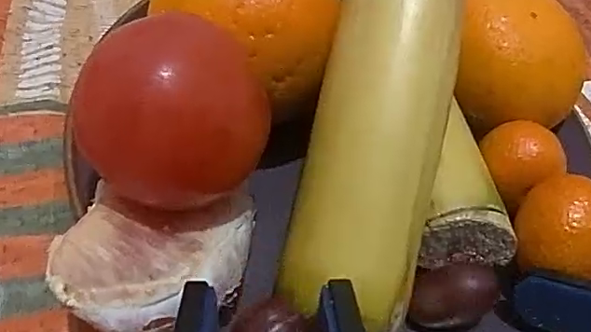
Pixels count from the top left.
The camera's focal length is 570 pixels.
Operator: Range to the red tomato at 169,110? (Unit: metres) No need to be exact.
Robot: Approximately 0.12 m.
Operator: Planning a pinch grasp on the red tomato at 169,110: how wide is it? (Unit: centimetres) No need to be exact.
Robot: 4 cm
